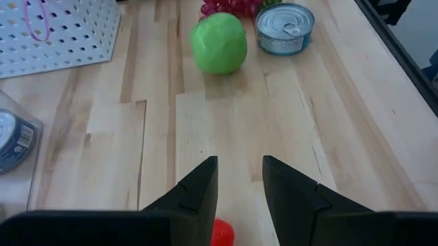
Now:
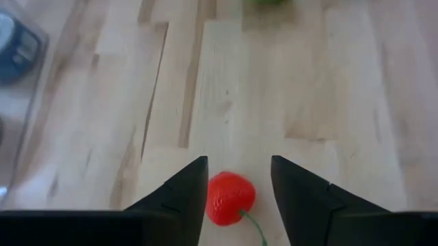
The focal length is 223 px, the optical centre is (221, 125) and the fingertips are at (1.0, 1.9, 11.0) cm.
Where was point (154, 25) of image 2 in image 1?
[134, 104]
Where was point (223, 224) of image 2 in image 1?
out of view
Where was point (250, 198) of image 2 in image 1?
[229, 237]
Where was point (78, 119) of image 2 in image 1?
[77, 192]
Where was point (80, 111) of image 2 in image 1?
[78, 184]
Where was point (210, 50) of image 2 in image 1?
[183, 118]
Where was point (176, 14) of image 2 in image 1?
[152, 93]
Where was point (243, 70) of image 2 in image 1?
[211, 131]
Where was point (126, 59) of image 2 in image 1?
[114, 135]
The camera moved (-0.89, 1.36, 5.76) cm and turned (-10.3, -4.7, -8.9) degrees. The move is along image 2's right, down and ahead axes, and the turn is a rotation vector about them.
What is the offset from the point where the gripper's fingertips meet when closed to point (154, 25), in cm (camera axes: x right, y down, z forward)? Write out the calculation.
In image 1: (134, 104)
Lens distortion: small
With the camera's turn undone = (134, 104) rotated by (10.3, 4.7, 8.9) degrees = (159, 52)
Shift in y = 52 - 25 = 27 px
Pixels from centre = 52 - 125 = -73 px
Depth = (focal length × move down - pixels from centre × move ahead) / shift = (223 × 1.36 - (-73) × 5.76) / 27 = (303.28 - (-420.48)) / 27 = 723.76 / 27 = 26.8 cm
Right of the camera = (x - centre x) × depth / focal length = (154 - 221) × 26.8 / 223 = -8.1 cm
Down from the camera = (y - centre y) × depth / focal length = (25 - 125) × 26.8 / 223 = -12.0 cm
Offset = (right, down, depth) - fingertips = (-8.1, -12.0, 26.8) - (1.0, 1.9, 11.0) = (-9.1, -13.9, 15.8) cm
If I closed now, would that point be between the fingertips? no
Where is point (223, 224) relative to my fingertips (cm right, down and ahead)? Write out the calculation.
In image 1: out of view, so can't triangulate
Depth ≈ 15.7 cm
Right of the camera = (x - centre x) × depth / focal length = (223 - 221) × 15.7 / 223 = 0.1 cm
Down from the camera = (y - centre y) × depth / focal length = (224 - 125) × 15.7 / 223 = 7.0 cm
Offset = (right, down, depth) - fingertips = (0.1, 7.0, 15.7) - (1.0, 1.9, 11.0) = (-0.9, 5.1, 4.7) cm
If I closed now, would that point be between the fingertips? no
